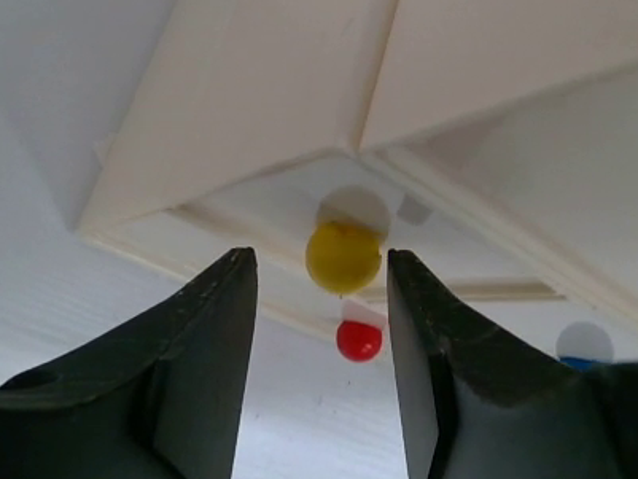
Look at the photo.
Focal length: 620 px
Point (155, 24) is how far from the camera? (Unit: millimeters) 259
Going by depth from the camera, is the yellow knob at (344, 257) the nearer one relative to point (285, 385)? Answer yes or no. yes
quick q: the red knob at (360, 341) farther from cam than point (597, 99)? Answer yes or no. yes
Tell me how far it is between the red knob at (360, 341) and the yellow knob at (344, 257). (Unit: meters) 0.112
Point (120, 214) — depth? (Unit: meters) 0.195
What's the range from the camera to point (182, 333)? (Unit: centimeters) 9.4
